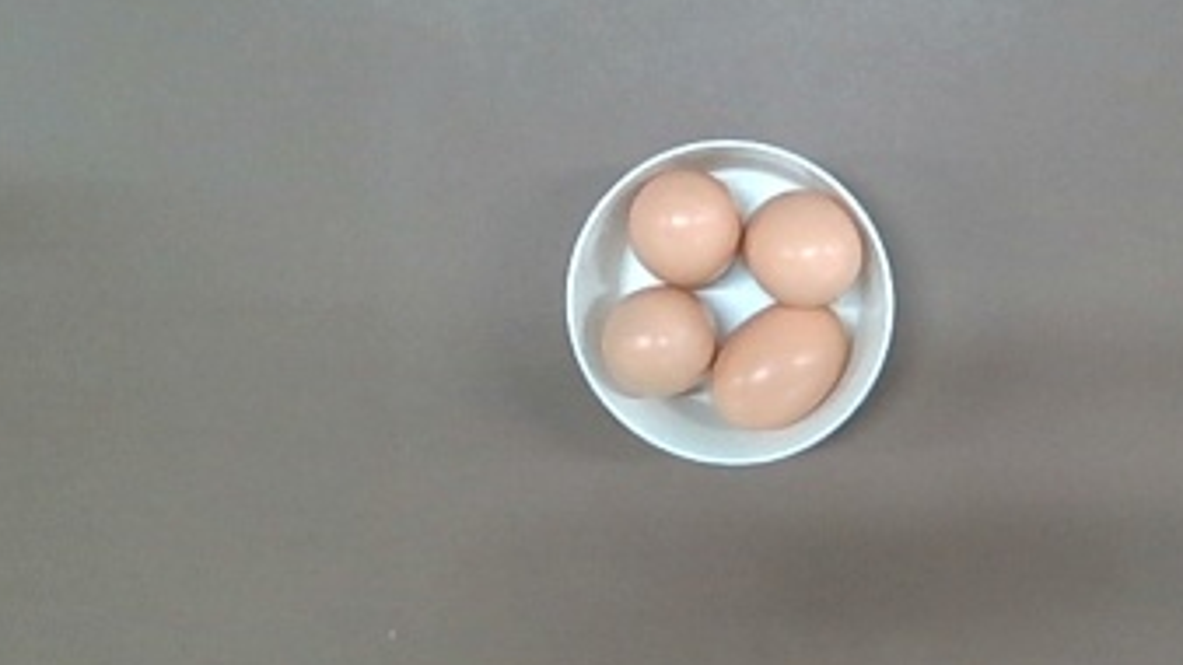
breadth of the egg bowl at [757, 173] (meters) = 0.12
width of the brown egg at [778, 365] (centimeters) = 5
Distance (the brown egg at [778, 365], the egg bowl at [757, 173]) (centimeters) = 7
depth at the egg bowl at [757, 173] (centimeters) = 51
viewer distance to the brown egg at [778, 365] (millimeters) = 491
